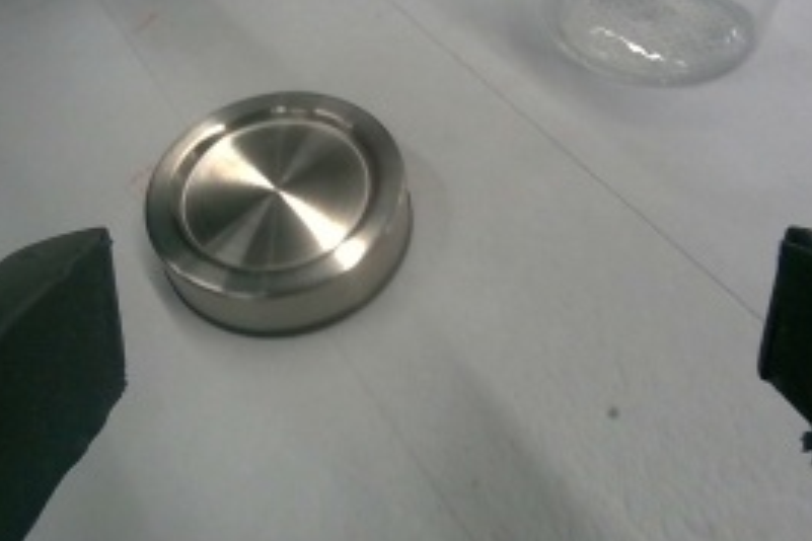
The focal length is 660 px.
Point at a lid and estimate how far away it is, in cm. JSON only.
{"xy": [278, 205], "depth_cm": 17.8}
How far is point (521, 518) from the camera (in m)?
0.14
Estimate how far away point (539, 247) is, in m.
0.19
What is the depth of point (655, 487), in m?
0.15
